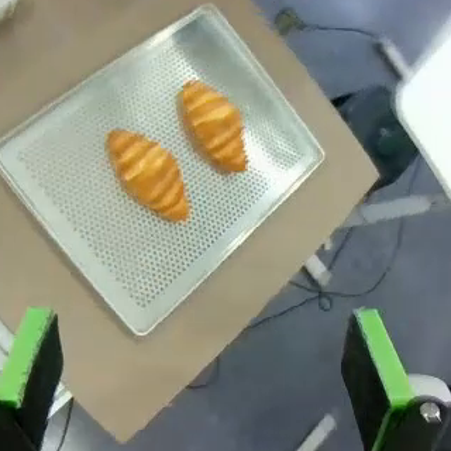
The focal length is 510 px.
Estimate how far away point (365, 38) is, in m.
2.159
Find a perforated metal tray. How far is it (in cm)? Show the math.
Position in the image: (144, 264)
Opposite edges: (95, 74), (234, 248)
Apparent span = sqrt((234 - 95)^2 + (248 - 74)^2) = 223 px
True span: about 30.8 cm
Depth = focal length * true span / apparent span = 510 * 30.8 / 223 = 70.4 cm
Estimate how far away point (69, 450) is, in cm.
136.5
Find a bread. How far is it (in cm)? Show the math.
Position in the image: (147, 169)
Opposite edges: (107, 142), (186, 202)
Apparent span = sqrt((186 - 107)^2 + (202 - 142)^2) = 99 px
True span: about 12.8 cm
Depth = focal length * true span / apparent span = 510 * 12.8 / 99 = 65.9 cm
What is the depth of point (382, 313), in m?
1.900
